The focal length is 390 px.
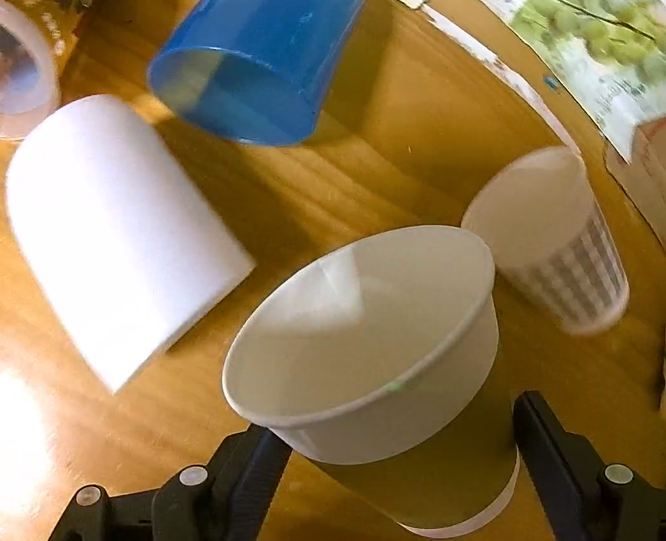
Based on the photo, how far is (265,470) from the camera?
7.8 cm

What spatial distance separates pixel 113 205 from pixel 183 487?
7.6 centimetres

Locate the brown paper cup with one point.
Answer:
[402, 380]

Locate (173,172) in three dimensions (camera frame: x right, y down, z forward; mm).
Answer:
(-52, -31, 117)

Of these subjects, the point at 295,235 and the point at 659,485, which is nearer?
the point at 295,235

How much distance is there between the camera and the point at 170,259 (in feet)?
0.34

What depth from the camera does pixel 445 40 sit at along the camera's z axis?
0.21m

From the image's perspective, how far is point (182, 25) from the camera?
117 mm

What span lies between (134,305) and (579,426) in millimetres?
262

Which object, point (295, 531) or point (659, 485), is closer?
point (295, 531)

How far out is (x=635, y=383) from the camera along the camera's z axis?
234 millimetres

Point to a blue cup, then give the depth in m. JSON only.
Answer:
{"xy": [265, 39], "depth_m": 0.115}

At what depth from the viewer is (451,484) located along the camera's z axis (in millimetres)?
75

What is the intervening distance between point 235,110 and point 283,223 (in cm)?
5.3

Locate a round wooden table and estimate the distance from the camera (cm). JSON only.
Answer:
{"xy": [339, 189], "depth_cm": 17.8}

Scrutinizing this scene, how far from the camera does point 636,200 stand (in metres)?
0.25

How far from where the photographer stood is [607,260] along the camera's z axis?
152mm

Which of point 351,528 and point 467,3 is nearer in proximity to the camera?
point 351,528

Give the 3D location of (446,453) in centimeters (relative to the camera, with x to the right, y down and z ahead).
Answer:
(2.2, 3.6, 6.9)
